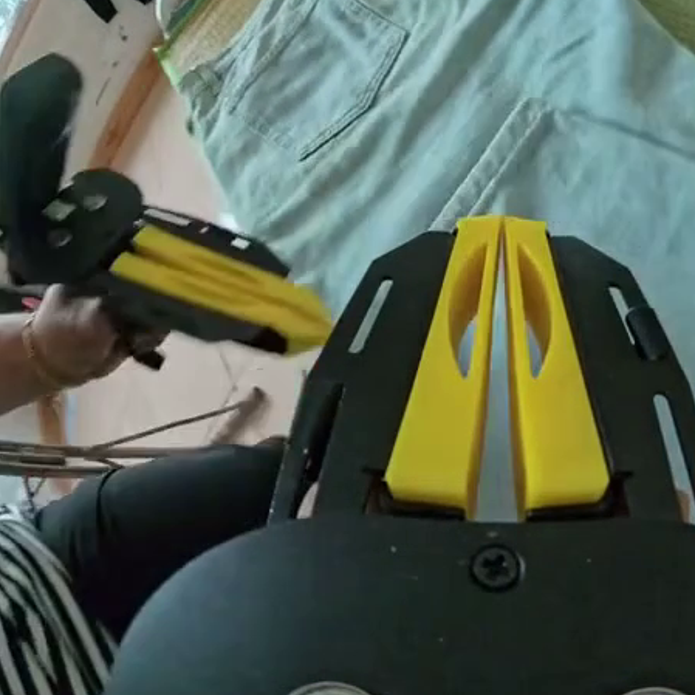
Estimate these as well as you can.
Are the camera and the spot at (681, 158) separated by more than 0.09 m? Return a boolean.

True

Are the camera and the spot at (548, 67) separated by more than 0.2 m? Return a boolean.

True

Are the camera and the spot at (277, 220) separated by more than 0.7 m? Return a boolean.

False

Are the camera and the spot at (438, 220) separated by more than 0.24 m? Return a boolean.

True

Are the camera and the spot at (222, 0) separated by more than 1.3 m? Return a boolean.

False

